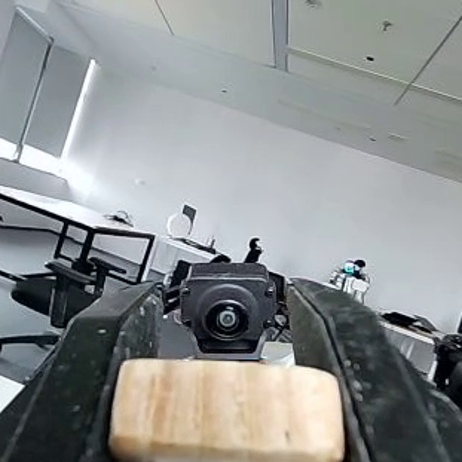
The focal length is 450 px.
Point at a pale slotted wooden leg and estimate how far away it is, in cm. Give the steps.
Location: (225, 443)
Edges: (111, 449), (341, 456)
Size in the image = sqrt((341 - 111)^2 + (456 - 449)^2) = 230 px
Physical size ≈ 3.0 cm
Depth = focal length * physical size / size in the image = 450 * 3.0 / 230 = 5.9 cm
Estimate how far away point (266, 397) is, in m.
0.062
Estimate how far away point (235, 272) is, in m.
0.212
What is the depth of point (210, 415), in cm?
6.0
